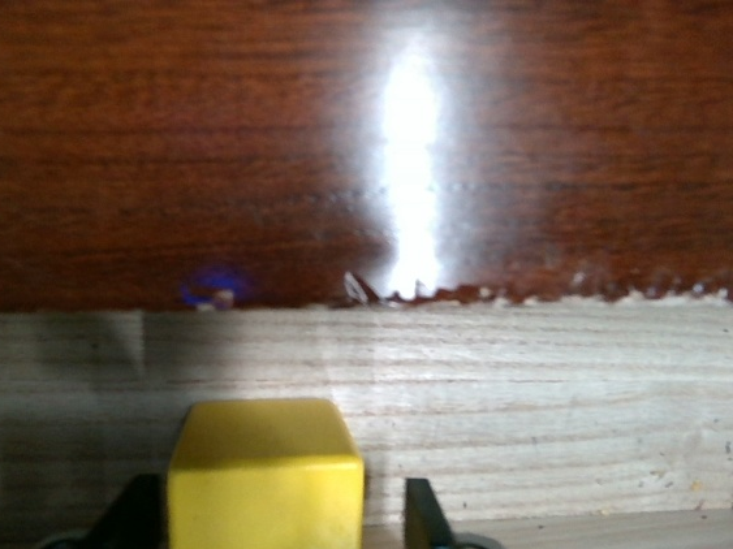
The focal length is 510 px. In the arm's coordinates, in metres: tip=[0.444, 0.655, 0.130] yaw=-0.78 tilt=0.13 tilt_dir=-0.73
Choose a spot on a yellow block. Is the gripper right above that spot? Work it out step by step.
Yellow block: at (266, 522)
Going straight down, the gripper lands at: (286, 497)
Gap right in the image ~ -0.008 m
Gap up in the image ~ 0.012 m (measured parallel to the ground, though from here the point appears below the landing spot)
Image right, in the arm's axes = (cos(yaw), sin(yaw)) = (cos(-0.78), sin(-0.78)) = (0.711, -0.703)
Image up, in the arm's axes = (-sin(yaw), cos(yaw)) = (0.703, 0.711)
Move = gap right * image right + gap up * image up = -0.008 * (0.711, -0.703) + 0.012 * (0.703, 0.711) = (0.003, 0.014) m
New position = tip + move = (0.444, 0.655) + (0.003, 0.014) = (0.447, 0.669) m
Distance to move = sqrt(0.003**2 + 0.014**2) = 0.014 m
Lined up (within 0.02 m)? 0.014 < 0.02, so yes
